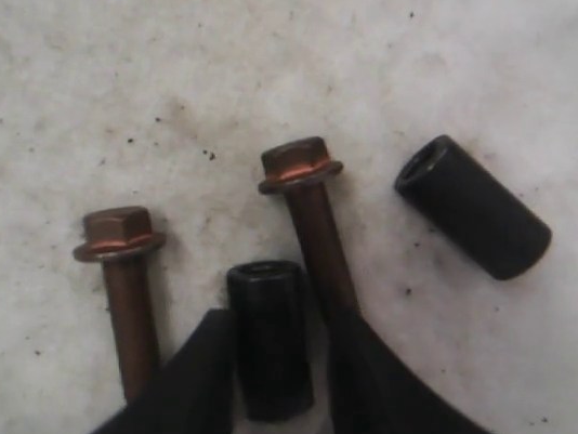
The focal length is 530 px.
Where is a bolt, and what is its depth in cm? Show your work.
Location: (121, 235)
Endpoints: (106, 210), (159, 354)
Span in pixels = sqrt((159 - 106)**2 + (354 - 210)**2) = 153 px
Actual span ~ 3.6 cm
Distance from the camera = focal length * actual span / span in pixels = 530 * 3.6 / 153 = 12.5 cm
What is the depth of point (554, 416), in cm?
13.9
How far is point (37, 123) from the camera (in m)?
0.127
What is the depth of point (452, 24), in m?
0.131
